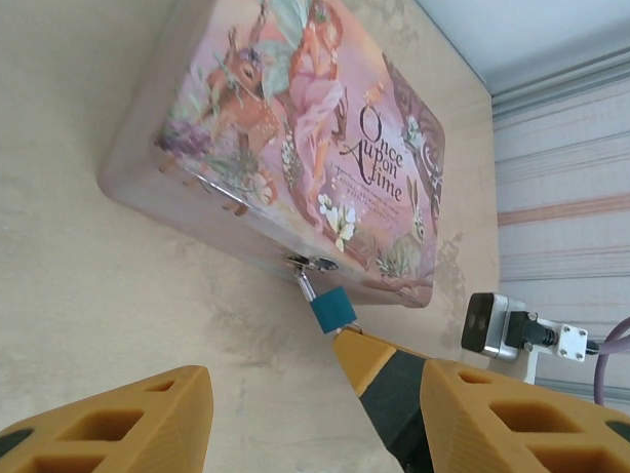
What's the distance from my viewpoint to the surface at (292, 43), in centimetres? 23.8 cm.
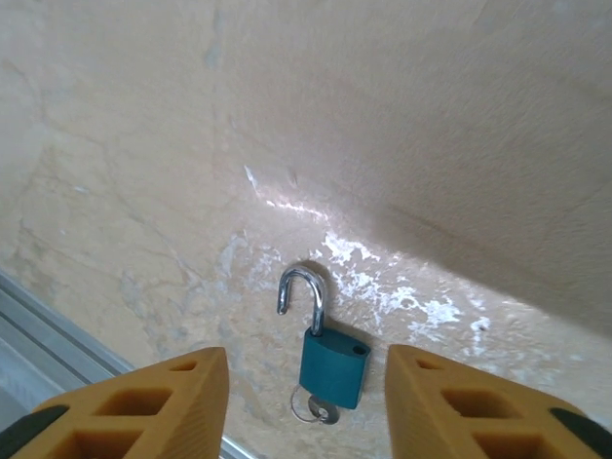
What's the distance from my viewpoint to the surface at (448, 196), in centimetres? 11.1 cm.
